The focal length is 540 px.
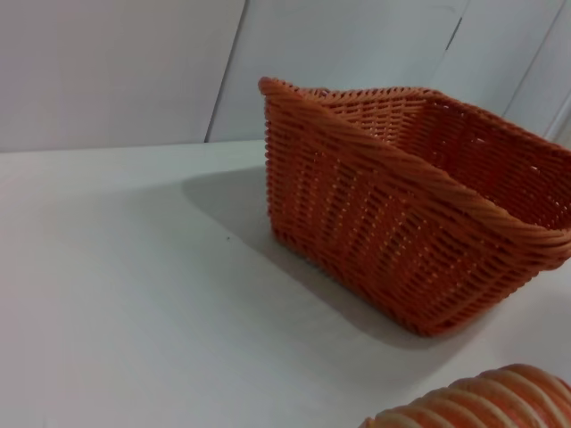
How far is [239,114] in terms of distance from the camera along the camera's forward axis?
19.15 inches

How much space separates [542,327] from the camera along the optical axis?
381 millimetres

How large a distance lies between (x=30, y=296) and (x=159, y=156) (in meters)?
0.197

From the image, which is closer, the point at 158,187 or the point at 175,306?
the point at 175,306

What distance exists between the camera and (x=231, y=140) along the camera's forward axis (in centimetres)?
50.0

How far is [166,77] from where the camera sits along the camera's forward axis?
40.2cm

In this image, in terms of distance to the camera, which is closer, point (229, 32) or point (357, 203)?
point (357, 203)

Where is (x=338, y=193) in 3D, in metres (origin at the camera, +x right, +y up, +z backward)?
(0.033, 0.013, -0.304)

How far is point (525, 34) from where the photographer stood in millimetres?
889

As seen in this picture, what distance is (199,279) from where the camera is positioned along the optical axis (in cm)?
29.4

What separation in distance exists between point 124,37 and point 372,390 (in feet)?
0.874

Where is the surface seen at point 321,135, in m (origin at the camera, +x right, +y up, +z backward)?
(0.023, 0.044, -0.298)

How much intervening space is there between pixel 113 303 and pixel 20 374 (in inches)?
2.26

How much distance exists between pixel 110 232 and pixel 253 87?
22.5 centimetres

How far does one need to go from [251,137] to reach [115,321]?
1.003 ft

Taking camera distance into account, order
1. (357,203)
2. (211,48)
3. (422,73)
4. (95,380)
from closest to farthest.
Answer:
(95,380), (357,203), (211,48), (422,73)

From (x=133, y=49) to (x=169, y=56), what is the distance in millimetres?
32

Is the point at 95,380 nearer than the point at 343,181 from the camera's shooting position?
Yes

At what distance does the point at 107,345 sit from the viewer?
9.06 inches

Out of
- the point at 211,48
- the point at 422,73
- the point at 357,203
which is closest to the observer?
the point at 357,203

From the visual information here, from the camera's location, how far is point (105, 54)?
1.166ft

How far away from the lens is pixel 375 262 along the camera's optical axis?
0.306m

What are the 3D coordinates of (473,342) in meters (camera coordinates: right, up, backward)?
(0.117, -0.077, -0.332)
